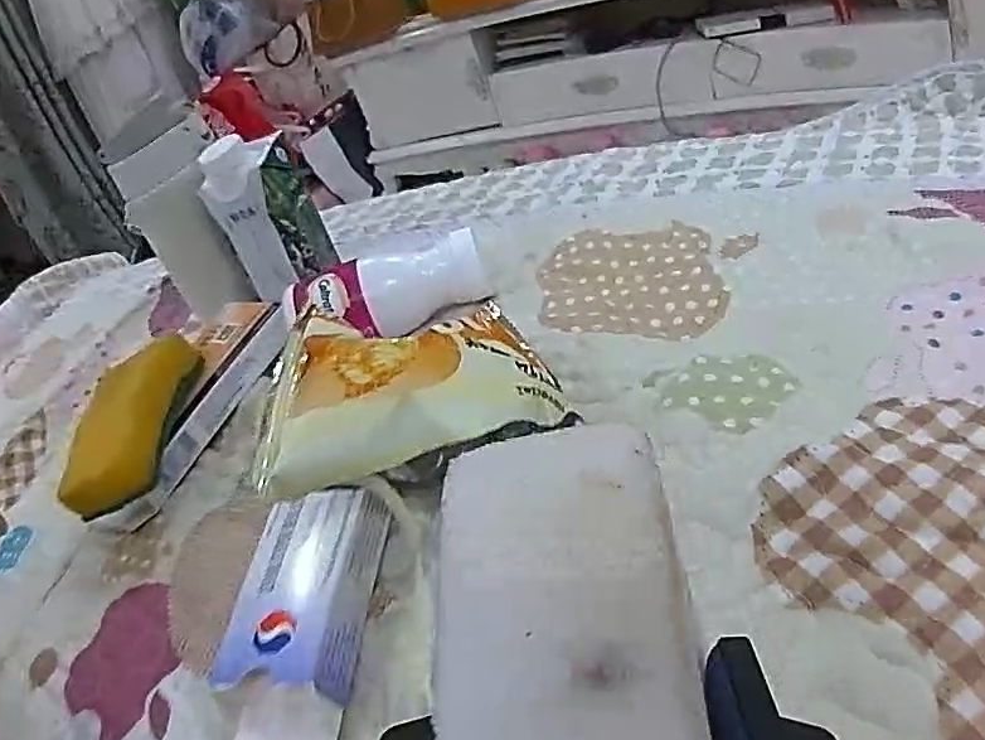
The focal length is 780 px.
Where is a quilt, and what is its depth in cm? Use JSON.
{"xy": [964, 353], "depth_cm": 28.1}
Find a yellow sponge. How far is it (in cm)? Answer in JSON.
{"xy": [132, 422], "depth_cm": 33.2}
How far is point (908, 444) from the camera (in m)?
0.255
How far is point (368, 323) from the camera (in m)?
0.390
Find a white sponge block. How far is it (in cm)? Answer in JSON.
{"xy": [567, 643], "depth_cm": 9.1}
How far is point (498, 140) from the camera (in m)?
1.846
